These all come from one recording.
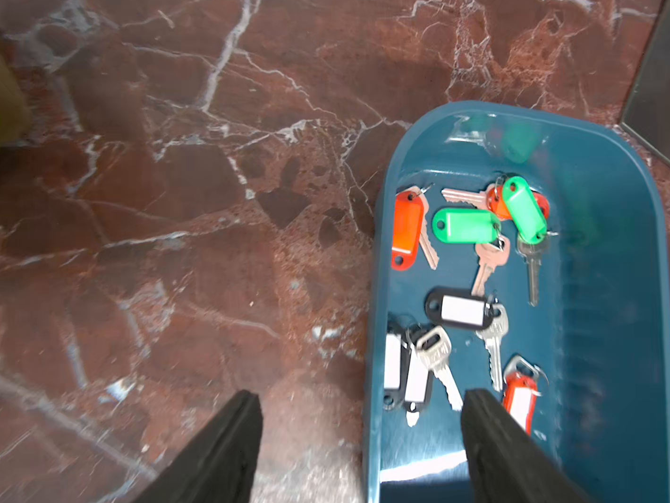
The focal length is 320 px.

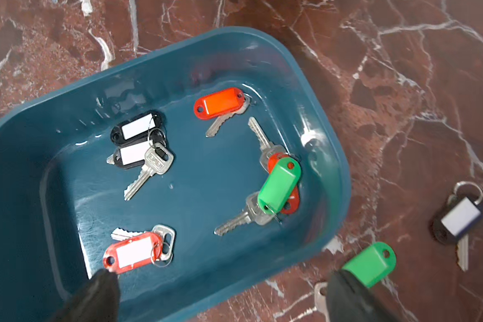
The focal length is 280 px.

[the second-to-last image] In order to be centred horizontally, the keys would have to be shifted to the left.
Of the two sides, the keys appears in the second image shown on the left.
